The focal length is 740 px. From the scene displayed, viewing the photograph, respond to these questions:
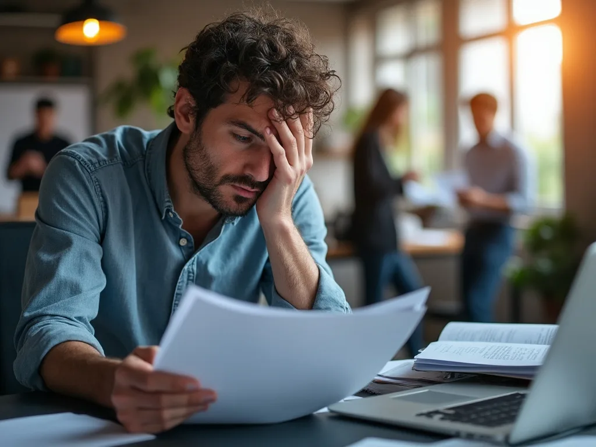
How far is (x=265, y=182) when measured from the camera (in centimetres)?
136

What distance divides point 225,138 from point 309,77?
7.4 inches

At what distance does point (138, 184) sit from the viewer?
1362mm

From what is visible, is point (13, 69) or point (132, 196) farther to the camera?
point (13, 69)

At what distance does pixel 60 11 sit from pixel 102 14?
3.81m

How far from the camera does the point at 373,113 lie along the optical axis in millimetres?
3898

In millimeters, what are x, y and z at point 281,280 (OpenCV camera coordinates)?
(-29, 100, 1303)

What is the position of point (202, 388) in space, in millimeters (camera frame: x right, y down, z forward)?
(-100, 174, 777)

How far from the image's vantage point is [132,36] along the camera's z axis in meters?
7.24

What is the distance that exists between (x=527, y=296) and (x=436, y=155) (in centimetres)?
198

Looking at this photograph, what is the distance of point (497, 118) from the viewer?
564 centimetres

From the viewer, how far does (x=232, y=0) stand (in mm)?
7488

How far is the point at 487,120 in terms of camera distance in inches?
160

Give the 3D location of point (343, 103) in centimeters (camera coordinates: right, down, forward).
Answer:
(49, -130, 798)

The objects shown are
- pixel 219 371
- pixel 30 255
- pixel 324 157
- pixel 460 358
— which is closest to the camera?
pixel 219 371

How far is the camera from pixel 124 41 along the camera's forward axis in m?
7.21

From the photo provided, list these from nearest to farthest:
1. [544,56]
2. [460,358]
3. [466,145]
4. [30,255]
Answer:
[460,358] → [30,255] → [544,56] → [466,145]

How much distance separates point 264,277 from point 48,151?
461cm

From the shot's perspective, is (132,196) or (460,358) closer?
(460,358)

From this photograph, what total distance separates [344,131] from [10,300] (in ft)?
20.9

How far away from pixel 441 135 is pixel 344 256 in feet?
8.85

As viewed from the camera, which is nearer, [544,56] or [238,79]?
[238,79]

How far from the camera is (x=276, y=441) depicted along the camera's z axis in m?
0.79
